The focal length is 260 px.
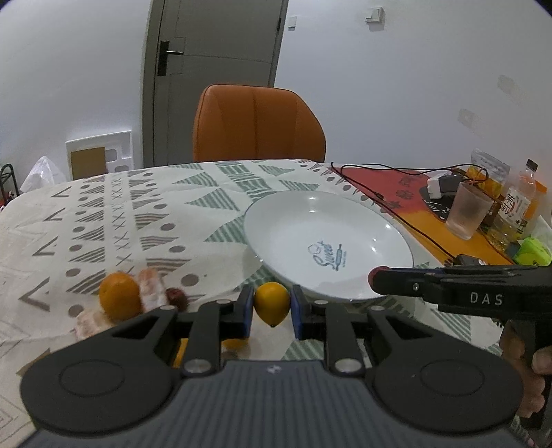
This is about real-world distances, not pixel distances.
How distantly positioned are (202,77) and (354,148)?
1030mm

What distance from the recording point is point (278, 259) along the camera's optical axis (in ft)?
0.921

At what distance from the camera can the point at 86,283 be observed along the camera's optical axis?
0.661 feet

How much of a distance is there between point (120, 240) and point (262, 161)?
361 millimetres

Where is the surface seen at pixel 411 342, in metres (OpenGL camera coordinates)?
(0.042, -0.034, -0.065)

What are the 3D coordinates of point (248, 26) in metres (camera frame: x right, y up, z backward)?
(-0.162, 1.311, -1.259)

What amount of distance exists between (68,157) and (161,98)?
2.275ft

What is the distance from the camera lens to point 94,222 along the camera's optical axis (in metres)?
0.285

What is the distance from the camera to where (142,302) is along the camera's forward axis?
6.95 inches

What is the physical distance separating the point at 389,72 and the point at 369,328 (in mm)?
1094

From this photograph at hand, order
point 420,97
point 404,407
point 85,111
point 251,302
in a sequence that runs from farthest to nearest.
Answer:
point 85,111 > point 420,97 > point 251,302 > point 404,407

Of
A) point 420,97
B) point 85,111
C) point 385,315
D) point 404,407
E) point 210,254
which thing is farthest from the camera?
point 85,111

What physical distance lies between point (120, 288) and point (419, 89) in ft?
3.398

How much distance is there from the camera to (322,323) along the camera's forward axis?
95mm

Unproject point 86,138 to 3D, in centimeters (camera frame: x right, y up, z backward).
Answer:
(-112.8, 55.4, -117.3)

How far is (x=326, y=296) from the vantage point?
212 millimetres

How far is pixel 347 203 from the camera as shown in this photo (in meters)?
0.360

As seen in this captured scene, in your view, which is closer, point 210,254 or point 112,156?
point 210,254

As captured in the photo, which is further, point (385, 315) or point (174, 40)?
point (174, 40)

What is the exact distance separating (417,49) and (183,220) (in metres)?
0.999

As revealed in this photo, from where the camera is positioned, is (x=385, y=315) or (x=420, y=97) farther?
(x=420, y=97)

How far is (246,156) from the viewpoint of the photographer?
0.775 metres

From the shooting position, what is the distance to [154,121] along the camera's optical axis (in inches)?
53.85
